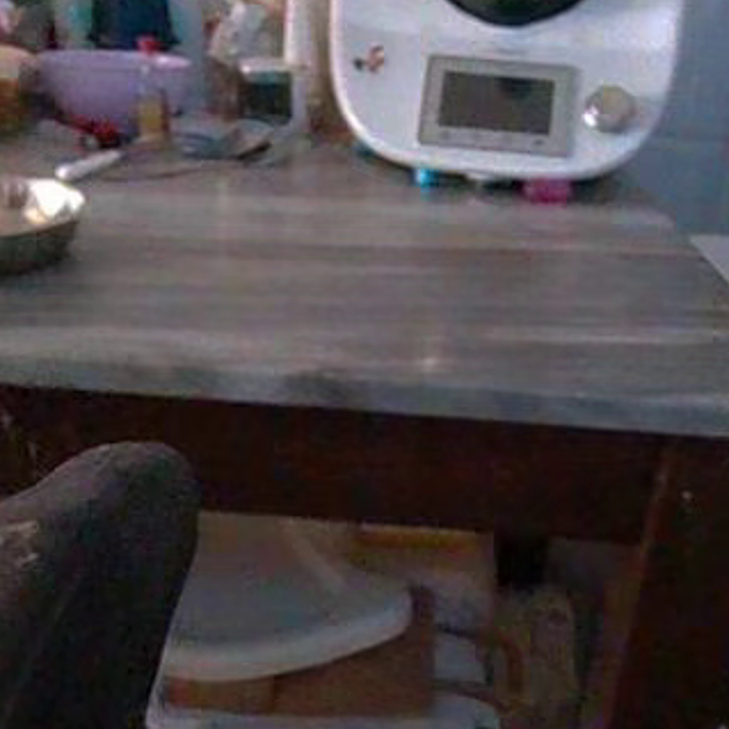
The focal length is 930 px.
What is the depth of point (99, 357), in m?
0.385
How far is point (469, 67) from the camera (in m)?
0.728
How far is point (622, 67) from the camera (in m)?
0.727
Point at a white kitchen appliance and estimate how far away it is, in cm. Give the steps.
Location: (510, 35)
Edges: (330, 41), (679, 41)
Span in pixels = 679 - 330 = 349 px
True span ≈ 27.2 cm
Distance = focal length * true span / span in pixels = 930 * 27.2 / 349 = 72.5 cm
